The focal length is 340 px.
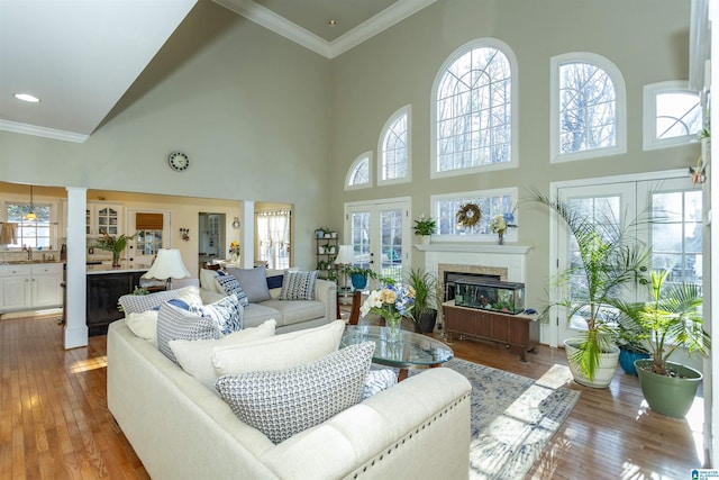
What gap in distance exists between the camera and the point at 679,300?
2717 mm

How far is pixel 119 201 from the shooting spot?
7879mm

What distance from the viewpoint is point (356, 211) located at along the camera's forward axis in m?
6.69

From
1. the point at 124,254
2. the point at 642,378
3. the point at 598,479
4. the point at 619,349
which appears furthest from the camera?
the point at 124,254

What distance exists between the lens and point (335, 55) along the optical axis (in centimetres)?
723

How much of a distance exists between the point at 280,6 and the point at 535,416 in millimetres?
6941

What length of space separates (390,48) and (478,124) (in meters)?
2.44

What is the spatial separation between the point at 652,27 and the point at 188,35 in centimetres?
599

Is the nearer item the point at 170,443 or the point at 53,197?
the point at 170,443

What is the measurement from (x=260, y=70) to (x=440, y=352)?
581 centimetres

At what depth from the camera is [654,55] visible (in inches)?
140

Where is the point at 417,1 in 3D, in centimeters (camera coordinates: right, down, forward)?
(97, -399, 567)

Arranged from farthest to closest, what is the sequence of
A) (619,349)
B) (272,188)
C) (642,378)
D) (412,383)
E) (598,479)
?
(272,188)
(619,349)
(642,378)
(598,479)
(412,383)

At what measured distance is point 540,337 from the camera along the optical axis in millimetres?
4371

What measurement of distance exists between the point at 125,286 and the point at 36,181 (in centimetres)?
165

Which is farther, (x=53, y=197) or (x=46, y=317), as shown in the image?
(x=53, y=197)

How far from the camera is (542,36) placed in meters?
4.36

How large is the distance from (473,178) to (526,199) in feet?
2.70

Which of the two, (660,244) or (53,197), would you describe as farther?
(53,197)

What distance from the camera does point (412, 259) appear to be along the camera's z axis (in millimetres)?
5766

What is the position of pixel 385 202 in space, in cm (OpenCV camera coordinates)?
(48, -67, 612)

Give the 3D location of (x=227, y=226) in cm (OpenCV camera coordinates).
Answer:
(-405, -41, 1039)

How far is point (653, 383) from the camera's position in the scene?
265cm
